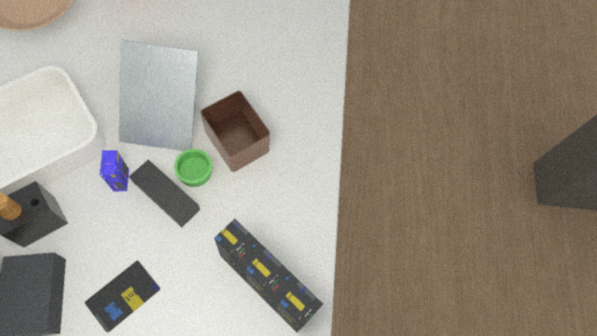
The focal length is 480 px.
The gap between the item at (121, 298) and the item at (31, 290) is 2.8 centimetres.
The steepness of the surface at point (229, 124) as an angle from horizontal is 0 deg.
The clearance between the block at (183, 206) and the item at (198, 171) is 0.9 centimetres.
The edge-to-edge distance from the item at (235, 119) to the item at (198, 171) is 1.8 centimetres.
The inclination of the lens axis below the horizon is 67 deg.
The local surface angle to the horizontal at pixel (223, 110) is 90 deg.
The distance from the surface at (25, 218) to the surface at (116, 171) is 12.3 centimetres.
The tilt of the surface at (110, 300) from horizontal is 0 deg.
